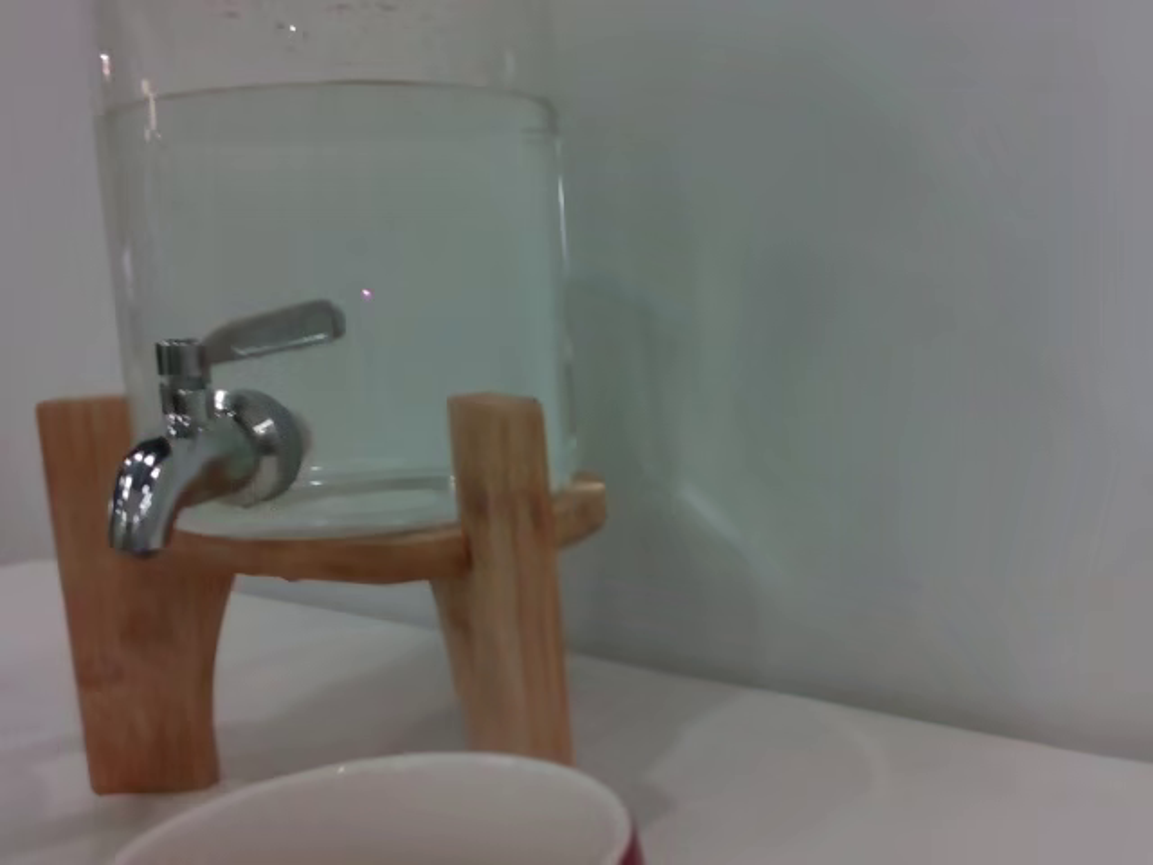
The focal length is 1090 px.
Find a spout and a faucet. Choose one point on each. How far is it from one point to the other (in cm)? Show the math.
Spout: at (177, 469), depth ≈ 28.7 cm
Faucet: at (229, 446), depth ≈ 30.3 cm
Gap across the image ≈ 1.0 cm
Depth gap = 30.3 − 28.7 = 1.6 cm
Total distance = √(gap across the image² + depth gap²) = √(1.0² + 1.6²) = 1.9 cm
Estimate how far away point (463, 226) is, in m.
0.33
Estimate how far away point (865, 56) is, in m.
0.41
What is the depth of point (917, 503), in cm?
42.2
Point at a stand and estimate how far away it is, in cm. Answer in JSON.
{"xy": [146, 617], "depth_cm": 38.7}
